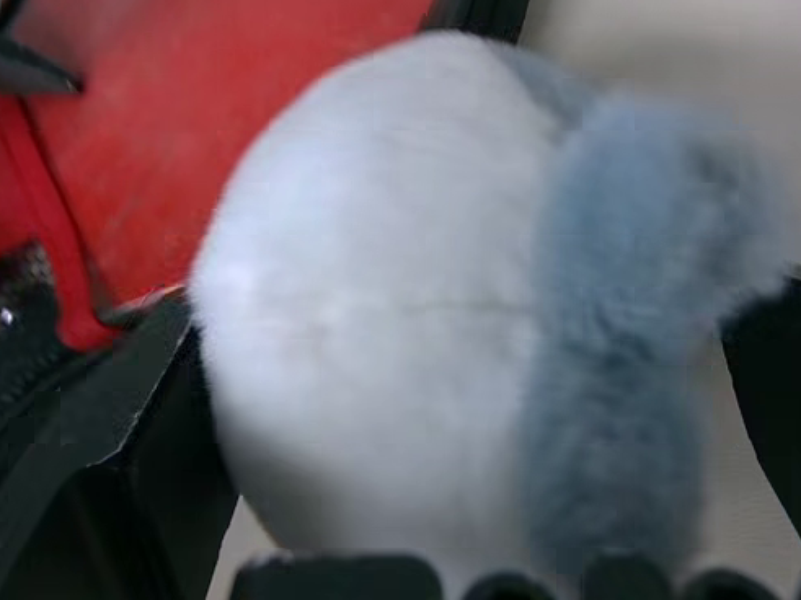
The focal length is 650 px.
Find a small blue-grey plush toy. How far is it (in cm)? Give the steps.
Pixel: (470, 266)
Endpoints: (207, 233), (693, 396)
Apparent size = √((693 − 207)² + (396 − 233)²) = 513 px
Real size ≈ 5.8 cm
Distance = focal length × real size / apparent size = 650 × 5.8 / 513 = 7.3 cm
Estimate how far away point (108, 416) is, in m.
0.06
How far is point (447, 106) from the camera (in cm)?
7.6
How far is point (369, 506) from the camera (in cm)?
6.5
